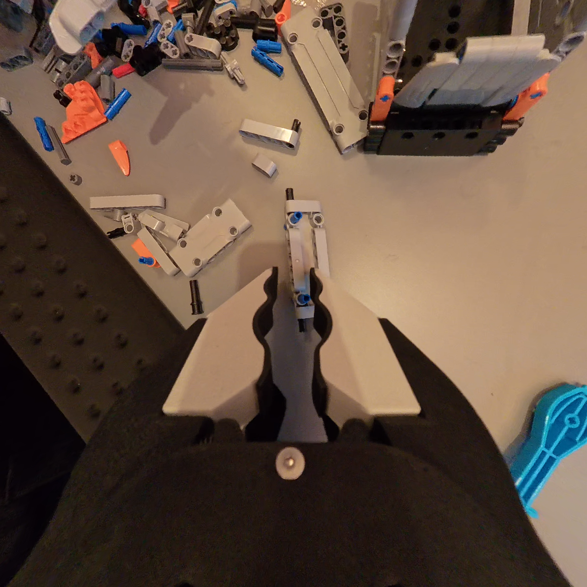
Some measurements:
How much is the distance from the spot at (250, 9) to the spot at (228, 223), in centimetres?
Answer: 13.8
does the spot at (228, 223) exceed 8 centimetres in distance from the camera
Yes or no?
Answer: yes
I'd like the distance from the camera to the spot at (490, 180). Answer in centimetres.
Answer: 14.9
need distance the spot at (401, 248) to the spot at (380, 480)
Answer in centimetres.
Answer: 13.7
what depth is the spot at (160, 161) at
Answer in centimetres.
Answer: 17.5
Which object has the greater depth, the spot at (380, 480) or the spot at (401, 248)?
Answer: spot at (401, 248)
What's the camera-distance offset of the spot at (250, 9) beyond the spot at (448, 396), in centimetres?
Answer: 9.2
Estimate the true distance between the spot at (160, 161) and the spot at (448, 396). Answer in centimetres.
Answer: 21.3
